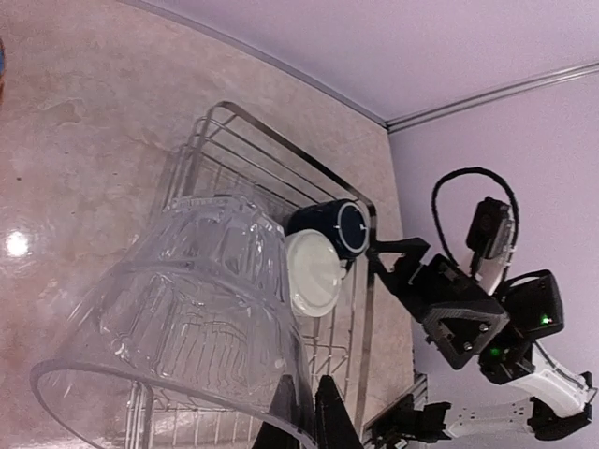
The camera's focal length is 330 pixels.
Q1. please estimate depth for the spot at (523, 169)
A1. Somewhere near 695 mm.

Q2. How much distance separates the camera from the spot at (225, 128)?
A2. 451 mm, roughly.

Q3. Compute the depth of the spot at (425, 198) in camera coordinates.
A3. Depth: 877 mm.

Q4. The spot at (249, 45) is how far from the camera?
A4. The depth is 537 mm.

